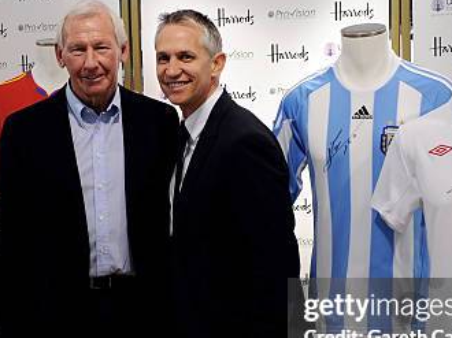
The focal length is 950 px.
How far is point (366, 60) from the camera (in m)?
3.025
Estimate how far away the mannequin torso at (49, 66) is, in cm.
363.5
